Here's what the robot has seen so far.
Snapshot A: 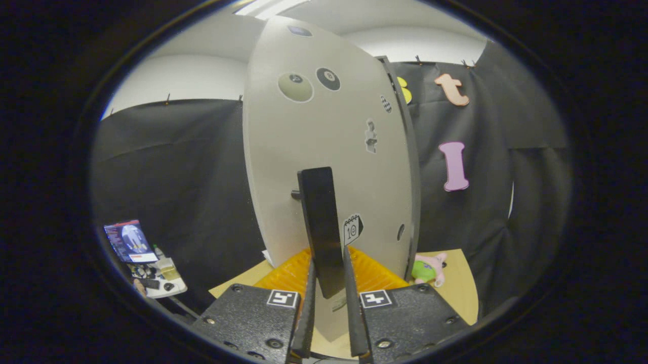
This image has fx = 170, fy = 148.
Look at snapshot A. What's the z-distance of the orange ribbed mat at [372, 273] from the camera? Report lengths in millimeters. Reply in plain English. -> Roughly 97 mm.
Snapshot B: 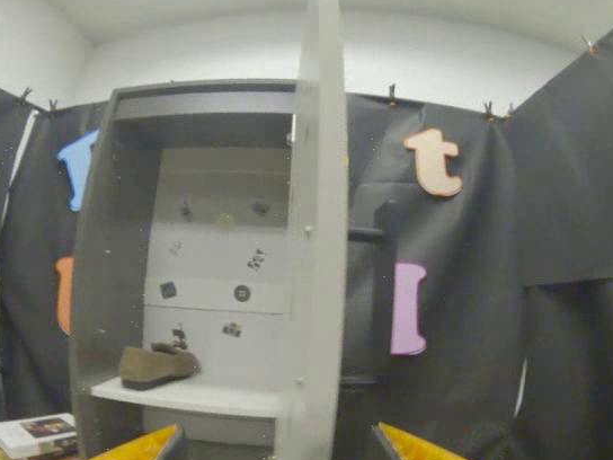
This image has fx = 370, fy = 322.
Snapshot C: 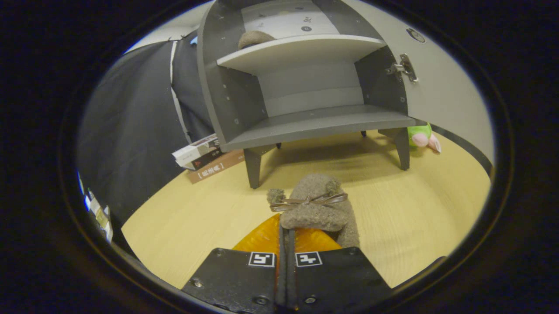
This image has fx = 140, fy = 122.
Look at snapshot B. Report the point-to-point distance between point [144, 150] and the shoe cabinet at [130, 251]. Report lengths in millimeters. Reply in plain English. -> About 269 mm, straight-line.
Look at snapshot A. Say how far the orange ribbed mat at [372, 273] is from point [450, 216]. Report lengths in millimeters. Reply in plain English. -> Approximately 950 mm.
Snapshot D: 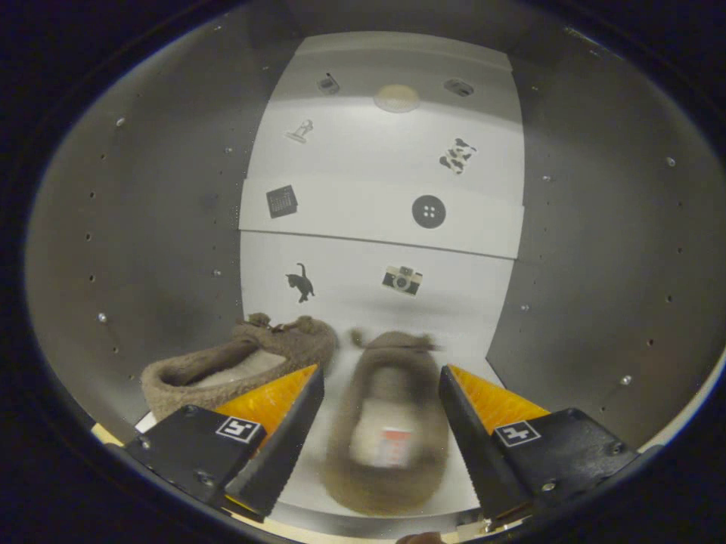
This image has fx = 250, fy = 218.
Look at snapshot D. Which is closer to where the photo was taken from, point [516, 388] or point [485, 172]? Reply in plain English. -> point [516, 388]
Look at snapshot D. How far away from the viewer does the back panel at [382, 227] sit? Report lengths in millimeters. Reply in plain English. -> About 275 mm from the camera.
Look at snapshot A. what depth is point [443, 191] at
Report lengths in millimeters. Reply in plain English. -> Depth: 763 mm.
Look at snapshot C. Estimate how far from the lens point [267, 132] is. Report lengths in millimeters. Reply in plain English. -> Somewhere near 248 mm.
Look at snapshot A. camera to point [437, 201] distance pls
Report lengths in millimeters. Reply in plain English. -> It's 787 mm away.
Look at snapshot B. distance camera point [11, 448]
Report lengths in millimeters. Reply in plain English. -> Estimated at 468 mm.
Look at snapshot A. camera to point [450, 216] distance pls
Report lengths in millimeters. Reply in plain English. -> 760 mm, roughly.
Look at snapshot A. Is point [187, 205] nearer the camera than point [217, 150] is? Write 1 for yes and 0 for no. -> 1
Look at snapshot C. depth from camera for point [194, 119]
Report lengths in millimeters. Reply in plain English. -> Approximately 771 mm.
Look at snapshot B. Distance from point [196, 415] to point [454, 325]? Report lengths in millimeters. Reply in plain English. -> Around 774 mm, point to point.
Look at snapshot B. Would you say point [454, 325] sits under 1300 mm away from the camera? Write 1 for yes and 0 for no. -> 1
